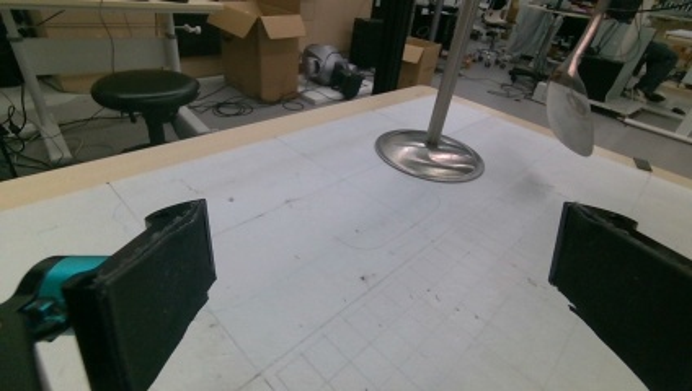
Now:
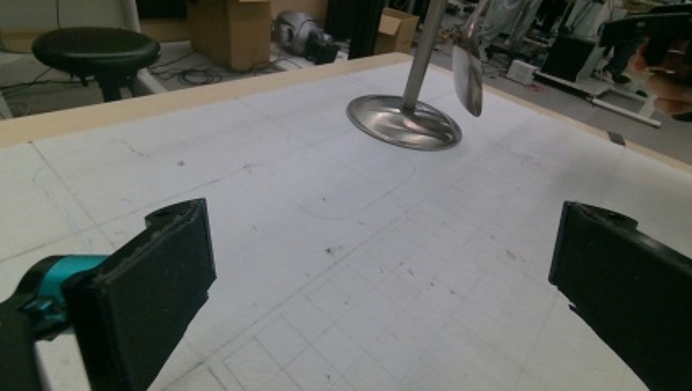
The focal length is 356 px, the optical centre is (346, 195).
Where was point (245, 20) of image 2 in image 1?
[275, 55]
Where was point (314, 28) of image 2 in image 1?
[339, 59]
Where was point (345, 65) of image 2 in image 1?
[372, 101]
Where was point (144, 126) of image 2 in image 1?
[198, 166]
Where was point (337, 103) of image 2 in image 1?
[365, 139]
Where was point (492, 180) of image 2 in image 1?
[513, 210]
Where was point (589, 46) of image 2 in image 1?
[618, 66]
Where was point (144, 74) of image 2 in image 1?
[183, 109]
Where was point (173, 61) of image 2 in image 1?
[208, 94]
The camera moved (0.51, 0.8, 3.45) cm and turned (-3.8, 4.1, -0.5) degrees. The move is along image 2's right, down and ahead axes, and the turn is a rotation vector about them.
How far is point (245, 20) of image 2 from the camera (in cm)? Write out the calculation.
In image 1: (275, 55)
Lens distortion: small
Corrected for the turn = (275, 55) rotated by (3.8, -4.1, 0.5) degrees = (247, 23)
Parallax in y = 23 - 20 = 3 px, too small to triangulate
Depth by eye ≈ 205.9 cm
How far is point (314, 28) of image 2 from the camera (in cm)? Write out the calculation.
In image 1: (339, 59)
Lens distortion: small
Corrected for the turn = (339, 59) rotated by (3.8, -4.1, 0.5) degrees = (314, 30)
Parallax in y = 30 - 28 = 2 px, too small to triangulate
Depth by eye ≈ 246.2 cm
